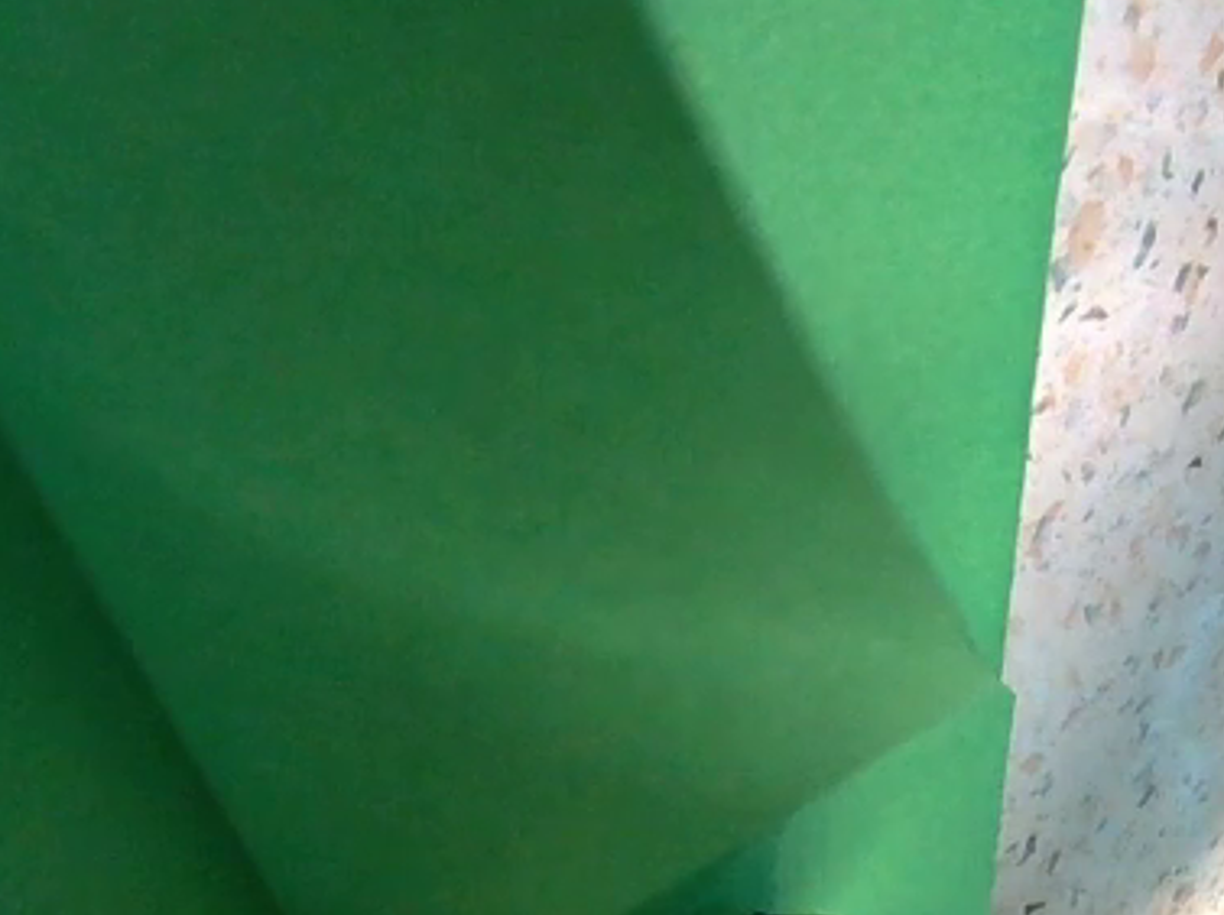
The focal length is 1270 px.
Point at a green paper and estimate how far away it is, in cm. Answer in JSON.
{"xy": [235, 73], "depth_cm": 4.6}
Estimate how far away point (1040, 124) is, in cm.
8.0
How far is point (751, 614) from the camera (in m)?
0.078
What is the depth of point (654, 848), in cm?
7.8
